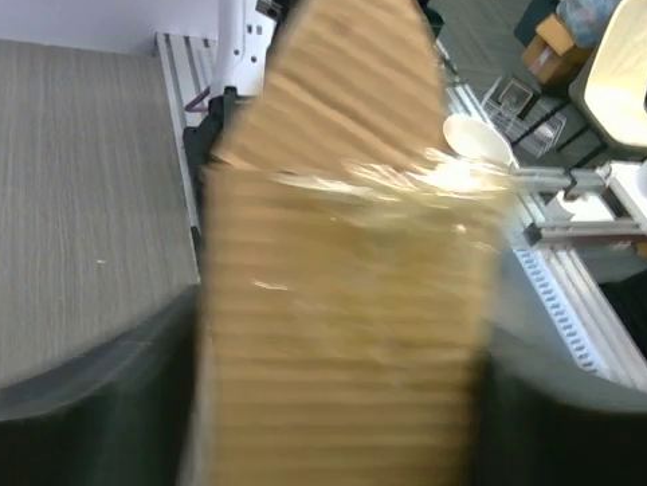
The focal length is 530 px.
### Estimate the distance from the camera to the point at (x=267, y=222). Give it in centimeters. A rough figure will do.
9

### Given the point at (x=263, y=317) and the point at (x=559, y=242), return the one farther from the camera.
point at (x=559, y=242)

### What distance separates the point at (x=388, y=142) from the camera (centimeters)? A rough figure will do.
10

